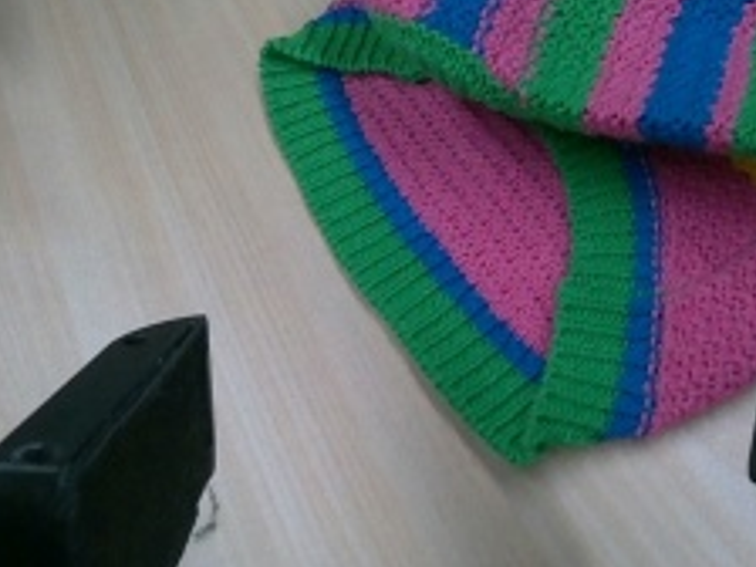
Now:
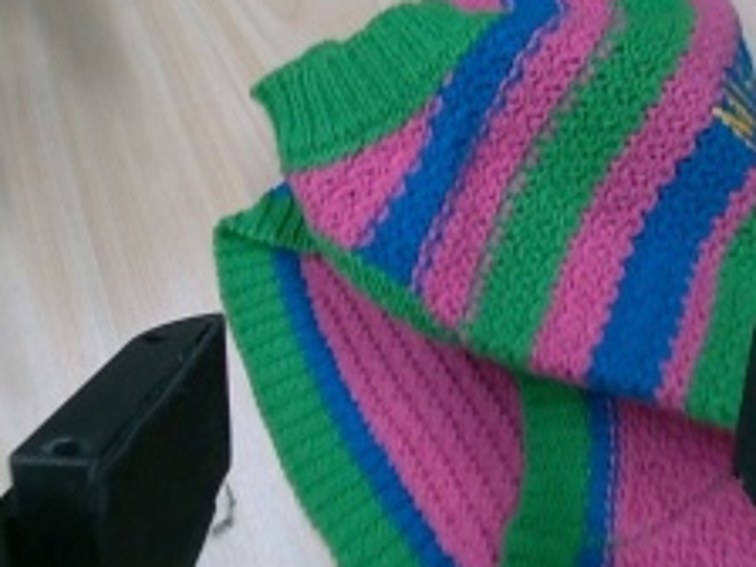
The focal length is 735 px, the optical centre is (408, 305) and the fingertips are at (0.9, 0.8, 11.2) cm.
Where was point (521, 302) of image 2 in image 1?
[573, 68]
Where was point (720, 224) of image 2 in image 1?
[751, 9]
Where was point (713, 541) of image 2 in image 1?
[754, 286]
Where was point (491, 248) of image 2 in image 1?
[544, 21]
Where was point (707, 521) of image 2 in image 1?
[747, 270]
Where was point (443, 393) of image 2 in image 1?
[490, 183]
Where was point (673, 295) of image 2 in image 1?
[713, 61]
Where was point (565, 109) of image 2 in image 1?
out of view
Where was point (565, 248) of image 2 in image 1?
[612, 26]
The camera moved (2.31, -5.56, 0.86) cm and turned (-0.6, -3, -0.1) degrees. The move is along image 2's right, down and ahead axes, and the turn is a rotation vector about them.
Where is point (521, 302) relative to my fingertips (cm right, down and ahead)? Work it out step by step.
Match in image 1: (573, 68)
Lens distortion: small
With the camera's turn undone = (573, 68) rotated by (0.6, 3, 0.1) degrees = (615, 57)
Parallax in y = 57 - 302 = -245 px
Pixels from centre = 57 - 305 = -248 px
Depth = (focal length × move down - pixels from centre × move ahead) / parallax = (735 × (-5.56) - (-248) × 0.86) / (-245) = (-4086.6 - (-213.28)) / (-245) = -3873.32 / (-245) = 15.8 cm
Right of the camera = (x - centre x) × depth / focal length = (521 - 408) × 15.8 / 735 = 2.4 cm
Down from the camera = (y - centre y) × depth / focal length = (302 - 305) × 15.8 / 735 = -0.1 cm
From the fingertips = (right, down, depth) - fingertips = (2.4, -0.1, 15.8) - (0.9, 0.8, 11.2) = (1.5, -0.9, 4.6) cm
Would closing now pinch that exact spot? no
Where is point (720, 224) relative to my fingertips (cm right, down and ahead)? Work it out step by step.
Match in image 1: (751, 9)
Lens distortion: small
With the camera's turn undone = (751, 9) rotated by (0.6, 3, 0.1) degrees = (801, -7)
Parallax in y = -7 - 224 = -231 px
Pixels from centre = -7 - 305 = -312 px
Depth = (focal length × move down - pixels from centre × move ahead) / parallax = (735 × (-5.56) - (-312) × 0.86) / (-231) = (-4086.6 - (-268.32)) / (-231) = -3818.28 / (-231) = 16.5 cm
Right of the camera = (x - centre x) × depth / focal length = (720 - 408) × 16.5 / 735 = 7.0 cm
Down from the camera = (y - centre y) × depth / focal length = (224 - 305) × 16.5 / 735 = -1.8 cm
From the fingertips = (right, down, depth) - fingertips = (7.0, -1.8, 16.5) - (0.9, 0.8, 11.2) = (6.1, -2.6, 5.3) cm
Would closing now pinch that exact spot? no
